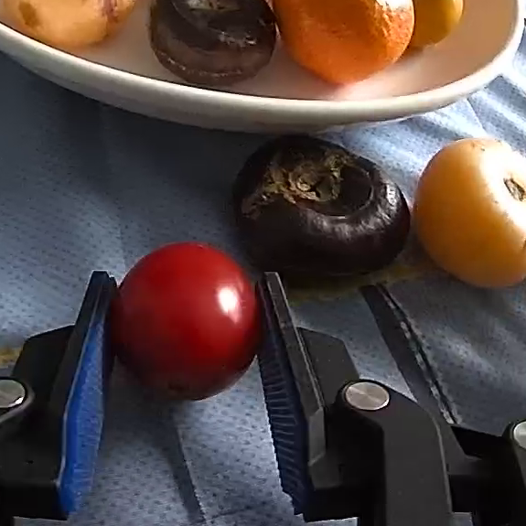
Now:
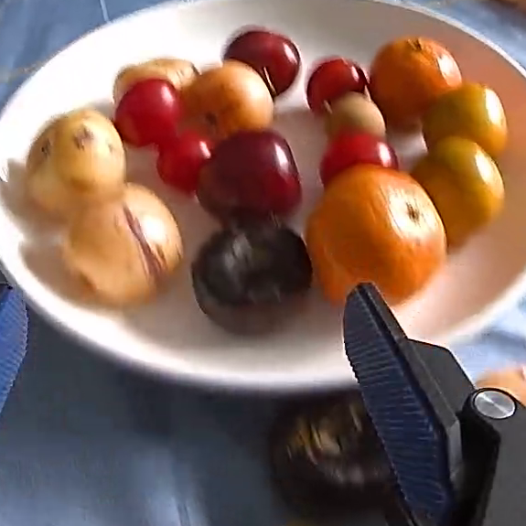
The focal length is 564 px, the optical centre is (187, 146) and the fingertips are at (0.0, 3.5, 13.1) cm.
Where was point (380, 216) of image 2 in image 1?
out of view
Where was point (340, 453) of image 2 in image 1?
[321, 202]
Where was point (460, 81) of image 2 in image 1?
out of view
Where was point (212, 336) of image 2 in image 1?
[170, 77]
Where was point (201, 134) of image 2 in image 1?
out of view
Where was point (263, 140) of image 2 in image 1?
out of view
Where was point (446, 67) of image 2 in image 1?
out of view
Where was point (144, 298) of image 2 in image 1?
[92, 40]
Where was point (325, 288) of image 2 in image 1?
[291, 47]
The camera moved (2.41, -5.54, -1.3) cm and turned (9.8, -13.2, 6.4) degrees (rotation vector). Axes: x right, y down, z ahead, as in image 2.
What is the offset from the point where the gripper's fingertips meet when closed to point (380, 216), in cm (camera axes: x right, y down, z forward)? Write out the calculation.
Match in image 1: out of view, so can't triangulate
Depth by eye: about 16.4 cm
Right of the camera: about 5.9 cm
Down from the camera: about 2.1 cm
From the fingertips = (right, down, depth) - fingertips = (5.9, 2.1, 16.4) - (0.0, 3.5, 13.1) = (5.9, -1.4, 3.3) cm
Between the fingers? no
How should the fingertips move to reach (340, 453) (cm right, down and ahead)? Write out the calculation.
Match in image 1: (321, 202)
Lens distortion: too large to triangulate
Depth by eye: about 13.8 cm
Right of the camera: about 4.3 cm
Down from the camera: about 8.6 cm
From the fingertips = (right, down, depth) - fingertips = (4.3, 8.6, 13.8) - (0.0, 3.5, 13.1) = (4.3, 5.1, 0.7) cm
Between the fingers? no
